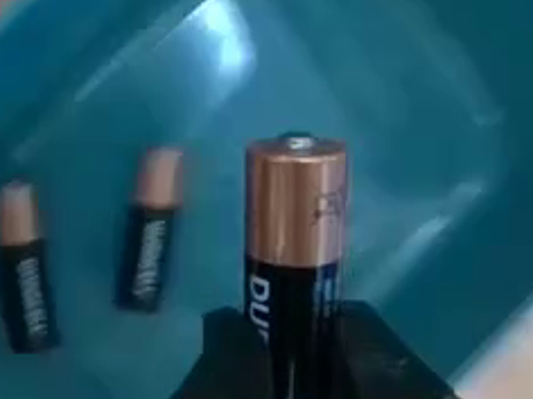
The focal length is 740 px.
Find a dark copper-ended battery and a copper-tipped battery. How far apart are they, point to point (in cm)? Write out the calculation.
Dark copper-ended battery: pixel (154, 197), depth ≈ 20.9 cm
Copper-tipped battery: pixel (296, 204), depth ≈ 9.5 cm
Offset across the image ≈ 2.5 cm
Depth offset = 20.9 - 9.5 = 11.4 cm
Straight-line distance = sqrt(offset across the image^2 + depth offset^2) = sqrt(2.5^2 + 11.4^2) = 11.7 cm
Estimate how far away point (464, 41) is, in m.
0.21
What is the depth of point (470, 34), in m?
0.21
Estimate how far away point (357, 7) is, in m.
0.22
